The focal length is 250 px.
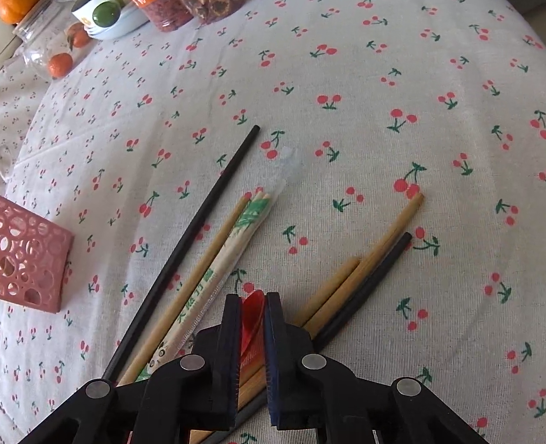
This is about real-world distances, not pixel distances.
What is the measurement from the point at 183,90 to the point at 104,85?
5.65 inches

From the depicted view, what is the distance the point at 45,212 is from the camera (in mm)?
238

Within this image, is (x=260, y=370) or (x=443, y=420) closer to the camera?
(x=443, y=420)

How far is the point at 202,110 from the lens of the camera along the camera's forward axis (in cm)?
19.7

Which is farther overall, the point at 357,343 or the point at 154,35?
the point at 154,35

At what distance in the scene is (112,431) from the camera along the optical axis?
5.7 centimetres

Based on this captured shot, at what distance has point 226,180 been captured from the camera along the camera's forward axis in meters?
0.166

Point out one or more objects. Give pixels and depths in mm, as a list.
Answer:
- cherry-print tablecloth (374, 108): 148 mm
- red spoon (253, 313): 127 mm

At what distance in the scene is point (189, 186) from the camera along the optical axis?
0.577 feet

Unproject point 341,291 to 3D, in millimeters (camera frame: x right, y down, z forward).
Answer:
(28, 28, 121)

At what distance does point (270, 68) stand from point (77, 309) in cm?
21.5

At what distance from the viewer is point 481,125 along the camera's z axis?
0.122m

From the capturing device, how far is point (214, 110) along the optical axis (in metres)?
0.193

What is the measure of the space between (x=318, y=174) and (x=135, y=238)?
4.63 inches

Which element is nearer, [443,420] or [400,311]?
[443,420]

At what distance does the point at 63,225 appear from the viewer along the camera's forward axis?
8.56 inches

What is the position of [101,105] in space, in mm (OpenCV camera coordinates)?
(-177, -122, 263)

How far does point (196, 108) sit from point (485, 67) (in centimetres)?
19.4
